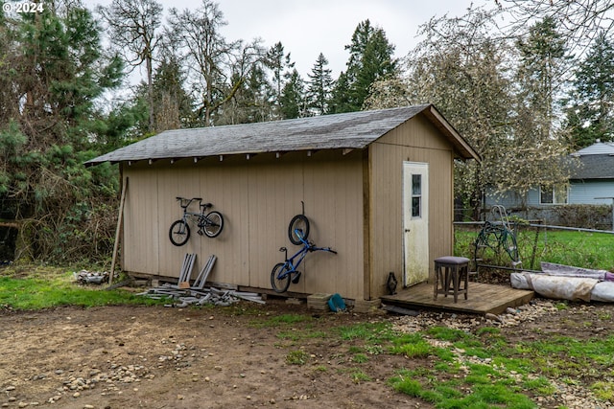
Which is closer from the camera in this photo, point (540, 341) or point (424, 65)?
point (540, 341)

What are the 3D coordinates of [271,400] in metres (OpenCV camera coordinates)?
(-0.26, 1.47, 3.70)

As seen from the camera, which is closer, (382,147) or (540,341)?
(540,341)

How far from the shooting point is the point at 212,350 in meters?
5.03

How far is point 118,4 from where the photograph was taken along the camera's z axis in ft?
60.3

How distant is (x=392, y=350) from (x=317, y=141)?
283cm

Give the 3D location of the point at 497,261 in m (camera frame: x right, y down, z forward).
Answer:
(3.26, 0.97, 8.48)

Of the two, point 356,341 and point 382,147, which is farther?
point 382,147

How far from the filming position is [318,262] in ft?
22.4

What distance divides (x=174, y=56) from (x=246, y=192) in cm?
1442

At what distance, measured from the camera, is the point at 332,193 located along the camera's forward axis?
663 centimetres

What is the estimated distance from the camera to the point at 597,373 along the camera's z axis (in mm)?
4191

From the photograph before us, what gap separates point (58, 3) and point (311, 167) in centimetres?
983

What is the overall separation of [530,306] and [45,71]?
1060 centimetres

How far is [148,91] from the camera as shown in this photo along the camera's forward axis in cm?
1998

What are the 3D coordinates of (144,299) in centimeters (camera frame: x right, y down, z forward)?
(-250, 146, 761)

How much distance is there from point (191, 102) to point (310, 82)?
963 cm

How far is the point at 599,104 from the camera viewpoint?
4.75 metres

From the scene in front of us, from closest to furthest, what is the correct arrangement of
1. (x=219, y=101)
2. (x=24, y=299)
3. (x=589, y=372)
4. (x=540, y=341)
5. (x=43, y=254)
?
(x=589, y=372) < (x=540, y=341) < (x=24, y=299) < (x=43, y=254) < (x=219, y=101)

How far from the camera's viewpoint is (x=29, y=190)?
10.5 meters

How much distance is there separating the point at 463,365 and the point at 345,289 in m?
2.40

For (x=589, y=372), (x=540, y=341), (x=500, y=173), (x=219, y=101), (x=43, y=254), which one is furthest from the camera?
(x=219, y=101)

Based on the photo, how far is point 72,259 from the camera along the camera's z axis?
416 inches
